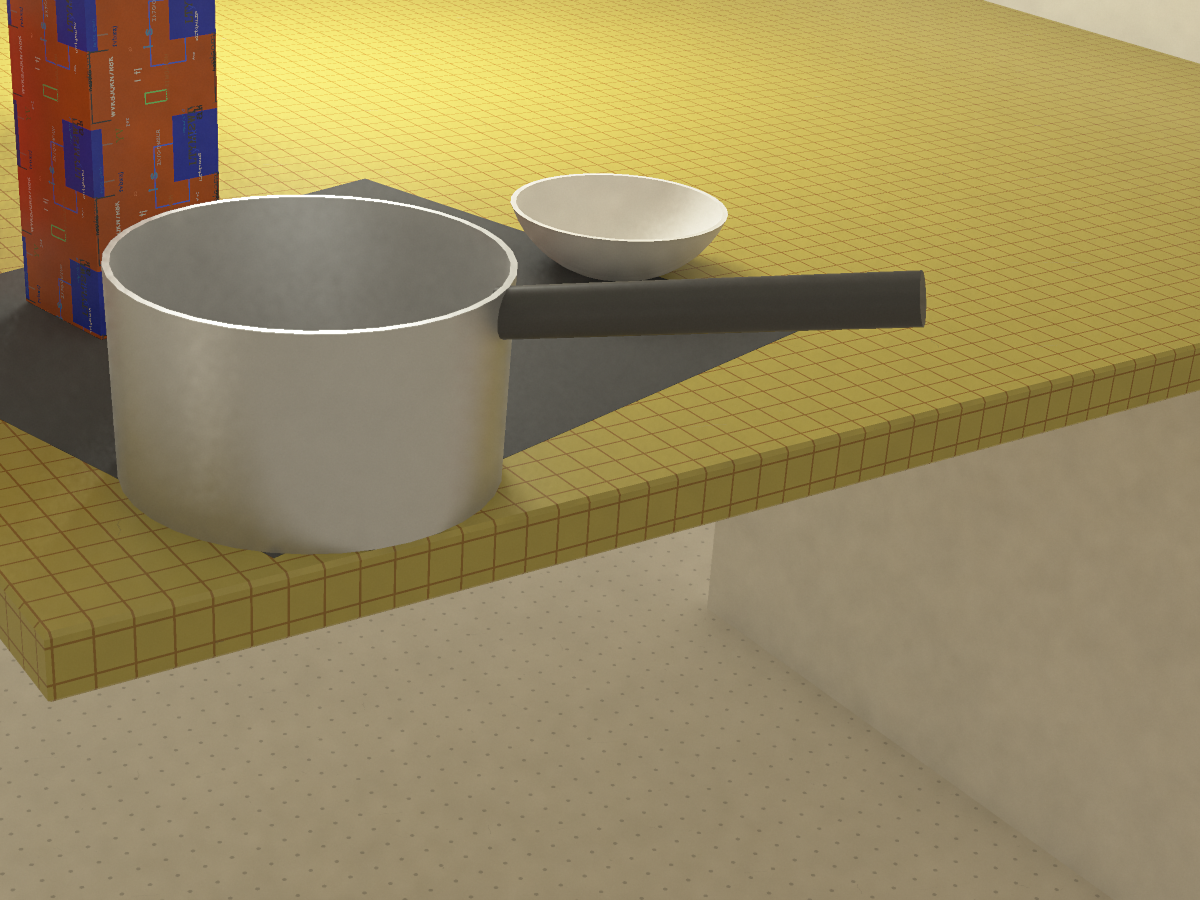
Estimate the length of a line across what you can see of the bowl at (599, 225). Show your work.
Real size ≈ 10.9 cm
Edges: (519, 221), (717, 233)
Size in the image = sqrt((717 - 519)^2 + (233 - 221)^2) = 198 px
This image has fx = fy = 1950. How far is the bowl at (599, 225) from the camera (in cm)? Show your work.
Distance = focal length * real size / size in the image = 1950 * 10.9 / 198 = 107.3 cm
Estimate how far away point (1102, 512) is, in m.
1.861
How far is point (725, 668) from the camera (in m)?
2.307
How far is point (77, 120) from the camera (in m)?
0.920
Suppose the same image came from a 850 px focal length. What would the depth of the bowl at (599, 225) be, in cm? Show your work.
Distance = focal length * real size / size in the image = 850 * 10.9 / 198 = 46.8 cm
